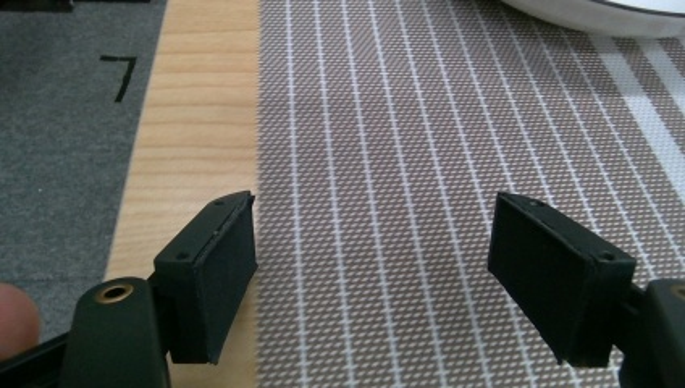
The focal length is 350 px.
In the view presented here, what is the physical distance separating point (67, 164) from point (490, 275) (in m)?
0.997

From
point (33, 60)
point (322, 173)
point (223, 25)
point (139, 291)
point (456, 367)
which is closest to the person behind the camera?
point (139, 291)

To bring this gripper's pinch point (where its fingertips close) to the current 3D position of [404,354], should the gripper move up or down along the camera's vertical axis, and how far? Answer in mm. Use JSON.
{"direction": "down", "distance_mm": 38}

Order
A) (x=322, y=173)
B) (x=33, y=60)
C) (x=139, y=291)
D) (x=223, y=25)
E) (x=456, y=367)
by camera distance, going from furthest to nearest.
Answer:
(x=33, y=60)
(x=223, y=25)
(x=322, y=173)
(x=456, y=367)
(x=139, y=291)

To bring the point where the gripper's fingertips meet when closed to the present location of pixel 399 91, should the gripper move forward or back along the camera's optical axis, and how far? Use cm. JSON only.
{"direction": "forward", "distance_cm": 2.7}

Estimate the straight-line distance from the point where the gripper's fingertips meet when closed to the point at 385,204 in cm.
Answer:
0.8

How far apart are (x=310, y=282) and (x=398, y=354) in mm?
33

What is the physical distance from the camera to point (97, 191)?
0.795m

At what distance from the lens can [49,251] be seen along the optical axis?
0.729m

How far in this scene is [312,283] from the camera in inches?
4.20

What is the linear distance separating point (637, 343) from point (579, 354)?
10 mm

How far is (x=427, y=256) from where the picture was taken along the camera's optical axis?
0.112m

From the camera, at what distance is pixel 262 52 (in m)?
0.145

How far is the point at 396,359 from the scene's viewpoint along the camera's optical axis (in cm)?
9.9

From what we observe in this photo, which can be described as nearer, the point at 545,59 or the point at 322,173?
the point at 322,173

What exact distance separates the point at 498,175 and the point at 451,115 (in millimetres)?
30

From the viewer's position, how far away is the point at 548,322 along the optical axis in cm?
7.4

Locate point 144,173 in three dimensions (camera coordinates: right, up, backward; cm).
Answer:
(-6.7, 0.7, -11.9)

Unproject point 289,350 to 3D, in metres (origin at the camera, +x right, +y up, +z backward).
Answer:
(-0.015, -0.044, -0.098)

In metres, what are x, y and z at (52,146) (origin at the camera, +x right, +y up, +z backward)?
(-0.698, 0.116, -0.836)

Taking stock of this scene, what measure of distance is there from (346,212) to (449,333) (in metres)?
0.048

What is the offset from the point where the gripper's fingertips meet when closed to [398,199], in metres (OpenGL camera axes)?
(0.009, 0.006, -0.007)

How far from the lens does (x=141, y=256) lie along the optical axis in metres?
0.107

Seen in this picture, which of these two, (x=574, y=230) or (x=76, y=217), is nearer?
(x=574, y=230)

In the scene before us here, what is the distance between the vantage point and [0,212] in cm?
75.7

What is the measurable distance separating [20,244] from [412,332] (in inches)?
37.01

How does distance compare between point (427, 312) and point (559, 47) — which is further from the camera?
point (559, 47)
